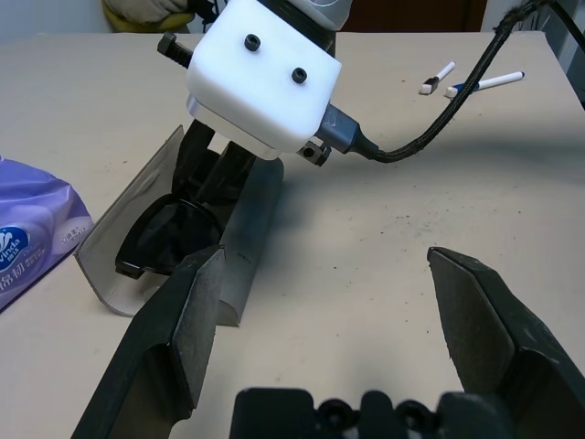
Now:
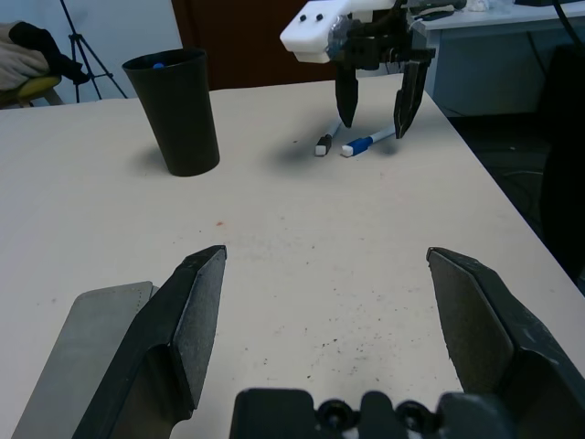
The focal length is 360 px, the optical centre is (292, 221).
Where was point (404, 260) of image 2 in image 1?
[481, 178]
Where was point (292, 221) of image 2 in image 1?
[389, 139]
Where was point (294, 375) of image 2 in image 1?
[371, 232]
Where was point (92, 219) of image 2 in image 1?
hidden
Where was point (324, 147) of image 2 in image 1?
[430, 86]
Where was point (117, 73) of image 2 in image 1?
hidden
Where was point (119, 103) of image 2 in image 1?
hidden
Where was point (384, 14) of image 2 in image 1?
out of view
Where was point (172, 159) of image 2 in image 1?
hidden
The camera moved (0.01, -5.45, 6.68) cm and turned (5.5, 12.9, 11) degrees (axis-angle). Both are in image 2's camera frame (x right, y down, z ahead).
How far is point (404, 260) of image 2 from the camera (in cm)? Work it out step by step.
In image 1: (481, 178)
Lens distortion: small
With the camera's turn undone = (481, 178) rotated by (-5.5, -12.9, -11) degrees = (379, 190)
Disparity in y = 190 - 260 = -70 px
Pixels from centre = 190 - 221 = -31 px
Depth = (focal length * move down - pixels from centre * move ahead) / disparity = (360 * (-5.45) - (-31) * 6.68) / (-70) = (-1962 - (-207.08)) / (-70) = -1754.92 / (-70) = 25.1 cm
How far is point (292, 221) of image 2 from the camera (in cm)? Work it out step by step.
In image 1: (389, 139)
Lens distortion: small
With the camera's turn undone = (389, 139) rotated by (-5.5, -12.9, -11) degrees = (292, 168)
Disparity in y = 168 - 221 = -53 px
Pixels from centre = 168 - 221 = -53 px
Depth = (focal length * move down - pixels from centre * move ahead) / disparity = (360 * (-5.45) - (-53) * 6.68) / (-53) = (-1962 - (-354.04)) / (-53) = -1607.96 / (-53) = 30.3 cm
